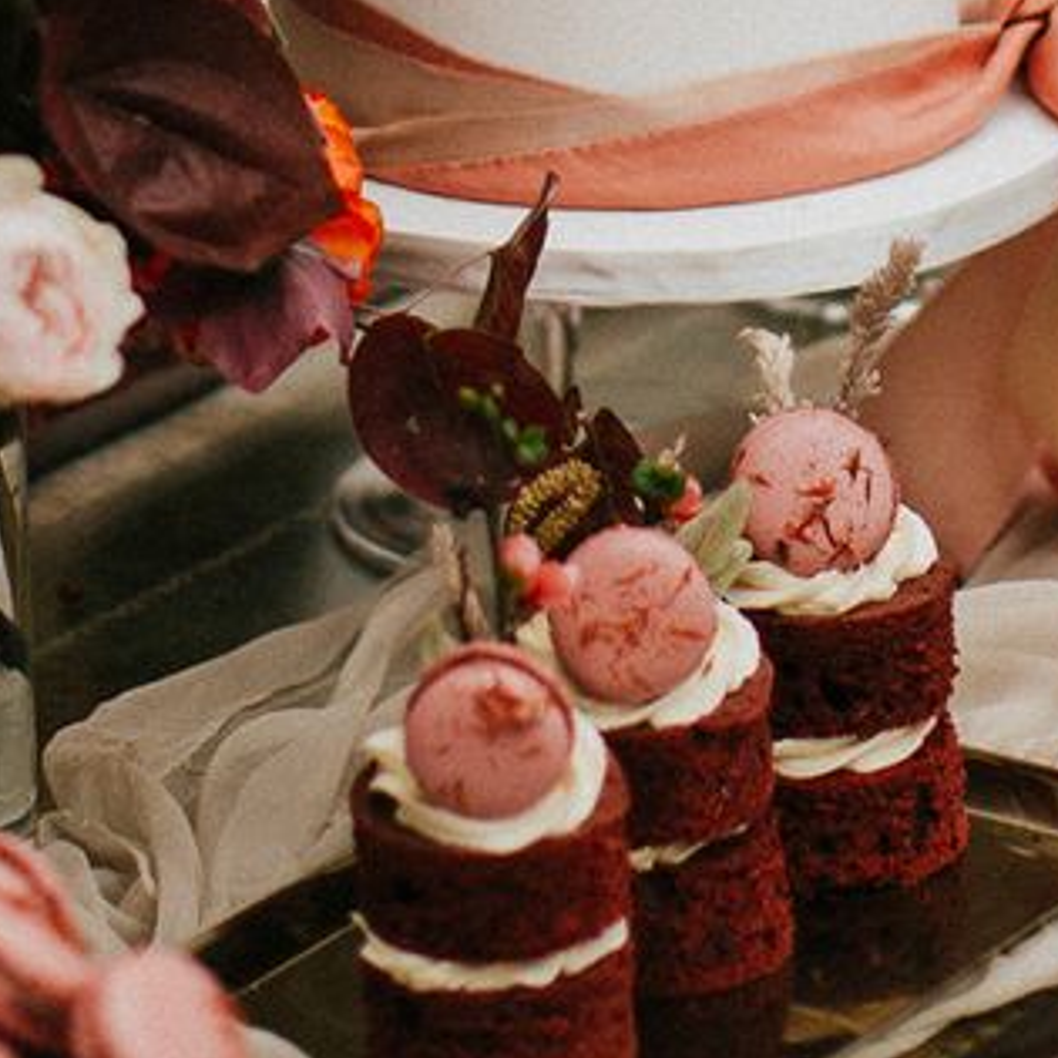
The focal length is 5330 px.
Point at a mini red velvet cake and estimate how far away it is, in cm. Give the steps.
Position in the image: (851, 656)
Opposite edges: (811, 408), (888, 885)
Span in the image = √((888 − 811)² + (885 − 408)²) = 483 px
Real span ≈ 10.2 cm
Depth = focal length × real span / span in the image = 5330 × 10.2 / 483 = 112.6 cm
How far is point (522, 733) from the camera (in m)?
1.033
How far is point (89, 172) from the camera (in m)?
1.029
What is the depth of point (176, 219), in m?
1.042
